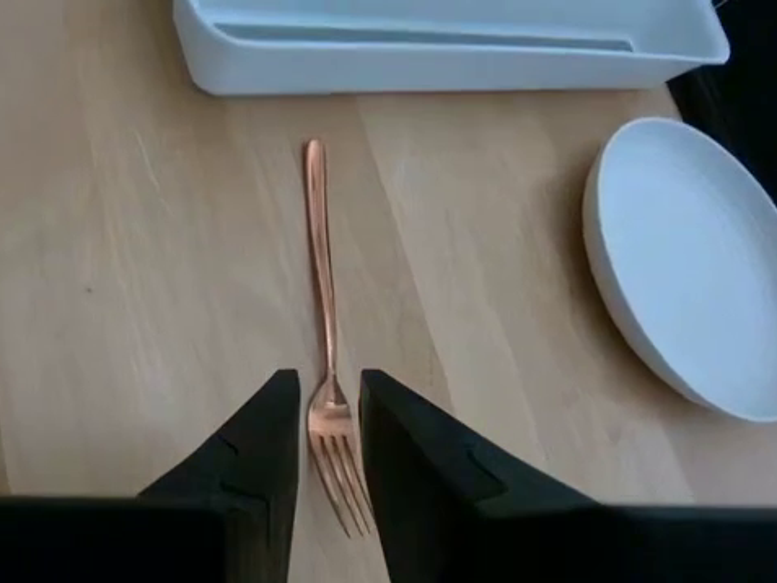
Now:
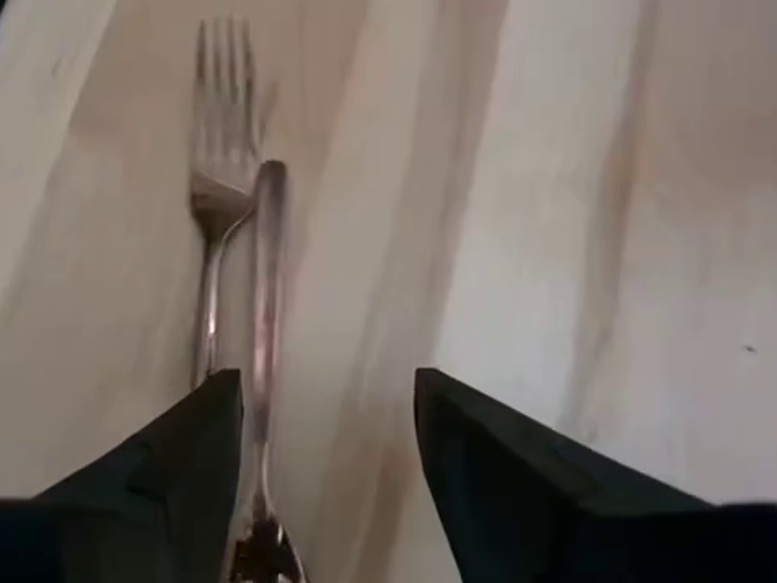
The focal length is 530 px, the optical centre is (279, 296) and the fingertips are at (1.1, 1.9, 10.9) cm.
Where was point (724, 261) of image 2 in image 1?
[52, 234]
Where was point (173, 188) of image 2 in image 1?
out of view
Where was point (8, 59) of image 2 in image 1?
out of view
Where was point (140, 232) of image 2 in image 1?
out of view
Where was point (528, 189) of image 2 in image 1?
out of view
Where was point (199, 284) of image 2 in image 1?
out of view
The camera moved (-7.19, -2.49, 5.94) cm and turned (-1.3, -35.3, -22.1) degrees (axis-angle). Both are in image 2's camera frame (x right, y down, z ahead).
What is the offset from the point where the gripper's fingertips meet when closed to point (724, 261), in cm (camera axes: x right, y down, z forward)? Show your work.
Match in image 1: (52, 234)
Lens distortion: small
Without the rotation = (52, 234) rotated by (1.3, 35.3, 22.1) degrees = (425, 210)
Shift in x = 425 - 724 = -299 px
Pixels from centre = 425 - 279 = 146 px
Depth = (focal length × move right - pixels from centre × move ahead) / shift = (530 × (-7.19) - 146 × 5.94) / (-299) = (-3810.7 - 867.24) / (-299) = -4677.94 / (-299) = 15.6 cm
Right of the camera ≈ 13.3 cm
Down from the camera ≈ -1.0 cm
Offset = (right, down, depth) - fingertips = (13.3, -1.0, 15.6) - (1.1, 1.9, 10.9) = (12.2, -2.9, 4.7) cm
Would closing now pinch that exact spot? no
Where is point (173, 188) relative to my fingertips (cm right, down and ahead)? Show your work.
Match in image 1: out of view, so can't triangulate
Depth ≈ 17.7 cm
Right of the camera = (x - centre x) × depth / focal length = (173 - 279) × 17.7 / 530 = -3.5 cm
Down from the camera = (y - centre y) × depth / focal length = (188 - 296) × 17.7 / 530 = -3.6 cm
Offset = (right, down, depth) - fingertips = (-3.5, -3.6, 17.7) - (1.1, 1.9, 10.9) = (-4.6, -5.5, 6.8) cm
Would closing now pinch that exact spot? no
